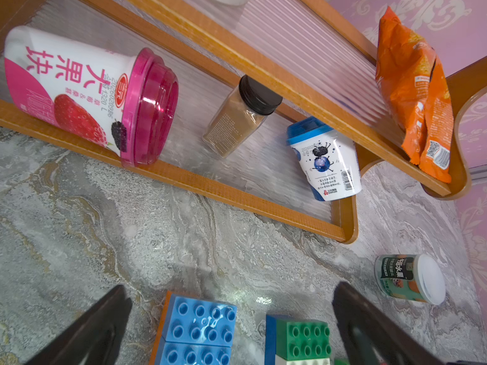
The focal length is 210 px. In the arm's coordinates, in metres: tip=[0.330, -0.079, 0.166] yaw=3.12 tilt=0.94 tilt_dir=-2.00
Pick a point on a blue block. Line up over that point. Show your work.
Blue block: at (200, 322)
Going straight down, the gripper lands at: (161, 274)
Gap right in the image ≈ 0.031 m
Gap up in the image ≈ -0.035 m
Image right, in the arm's axes = (cos(yaw), sin(yaw)) = (cos(3.12), sin(3.12)) = (-1.000, 0.022)
Image up, in the arm's axes = (-sin(yaw), cos(yaw)) = (-0.022, -1.000)
Move = gap right × image right + gap up × image up = 0.031 × (-1.000, 0.022) + (-0.035) × (-0.022, -1.000) = (-0.030, 0.036) m
New position = tip + move = (0.330, -0.079) + (-0.030, 0.036) = (0.300, -0.043) m
Distance to move = √((-0.030)² + 0.036²) = 0.047 m
Lined up already (within 0.02 m)? 0.047 ≥ 0.02, so no
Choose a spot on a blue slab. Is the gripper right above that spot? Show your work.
Blue slab: at (271, 318)
Going straight down, the gripper lands at: (161, 274)
Gap right in the image ≈ 0.133 m
Gap up in the image ≈ -0.048 m
Image right, in the arm's axes = (cos(yaw), sin(yaw)) = (cos(3.12), sin(3.12)) = (-1.000, 0.022)
Image up, in the arm's axes = (-sin(yaw), cos(yaw)) = (-0.022, -1.000)
Move = gap right × image right + gap up × image up = 0.133 × (-1.000, 0.022) + (-0.048) × (-0.022, -1.000) = (-0.132, 0.051) m
New position = tip + move = (0.330, -0.079) + (-0.132, 0.051) = (0.198, -0.028) m
Distance to move = √((-0.132)² + 0.051²) = 0.142 m
Lined up (within 0.02 m)? 0.142 ≥ 0.02, so no
